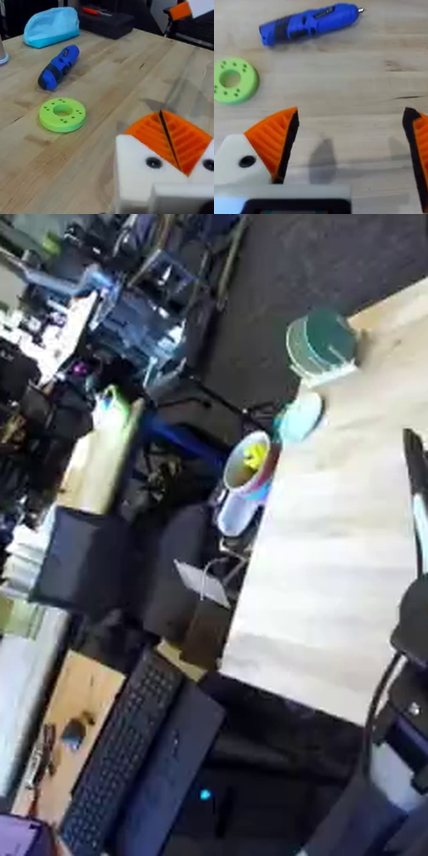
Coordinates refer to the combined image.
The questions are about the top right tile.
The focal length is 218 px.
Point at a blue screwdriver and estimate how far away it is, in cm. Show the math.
Position in the image: (308, 24)
Endpoints: (261, 37), (362, 9)
Size in the image = sqrt((362 - 261)^2 + (37 - 9)^2) = 105 px
Physical size ≈ 22.1 cm
Distance from the camera = focal length * physical size / size in the image = 218 * 22.1 / 105 = 45.9 cm
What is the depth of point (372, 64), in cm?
45.7
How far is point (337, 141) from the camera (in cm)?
40.1
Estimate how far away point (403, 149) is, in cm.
40.8
